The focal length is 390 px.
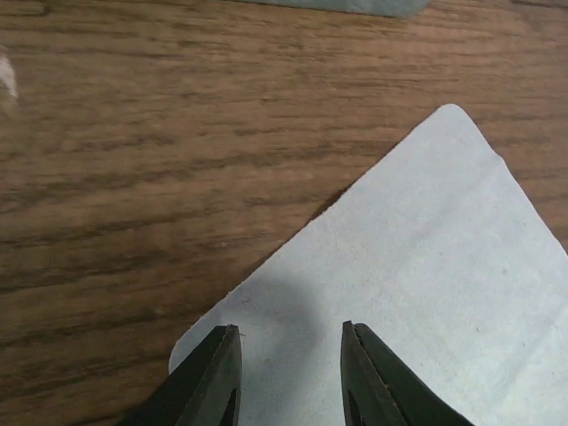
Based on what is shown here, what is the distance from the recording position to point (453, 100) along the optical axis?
0.14 meters

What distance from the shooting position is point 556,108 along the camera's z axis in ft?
0.53

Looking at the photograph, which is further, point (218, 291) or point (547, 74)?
point (547, 74)

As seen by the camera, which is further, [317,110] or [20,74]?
[317,110]

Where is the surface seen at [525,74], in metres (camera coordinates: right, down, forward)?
(0.101, -0.058, 0.157)

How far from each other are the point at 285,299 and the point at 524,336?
9.0 centimetres

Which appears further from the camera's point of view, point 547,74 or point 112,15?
point 547,74

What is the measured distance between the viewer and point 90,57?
0.328 feet

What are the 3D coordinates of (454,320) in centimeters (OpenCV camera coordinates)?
(5.6, 3.5, 12.5)

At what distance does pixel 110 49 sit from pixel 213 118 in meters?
0.03

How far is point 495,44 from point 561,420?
0.471 feet

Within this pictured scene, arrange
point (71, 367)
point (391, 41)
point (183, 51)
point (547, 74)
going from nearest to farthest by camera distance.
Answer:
point (71, 367) < point (183, 51) < point (391, 41) < point (547, 74)

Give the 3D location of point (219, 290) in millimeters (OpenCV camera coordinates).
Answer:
(-17, 20, 101)

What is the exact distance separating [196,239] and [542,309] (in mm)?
126

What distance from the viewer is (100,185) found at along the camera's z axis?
96 mm

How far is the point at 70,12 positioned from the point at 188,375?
0.315ft

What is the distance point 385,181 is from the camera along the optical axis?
125 millimetres

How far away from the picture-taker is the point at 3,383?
83 millimetres

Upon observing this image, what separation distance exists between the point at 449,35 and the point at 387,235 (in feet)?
0.28

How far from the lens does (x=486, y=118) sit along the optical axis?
145mm

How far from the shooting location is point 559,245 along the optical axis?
147 mm

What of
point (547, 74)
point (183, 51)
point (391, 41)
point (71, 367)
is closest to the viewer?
point (71, 367)

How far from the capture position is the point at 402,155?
12.9cm
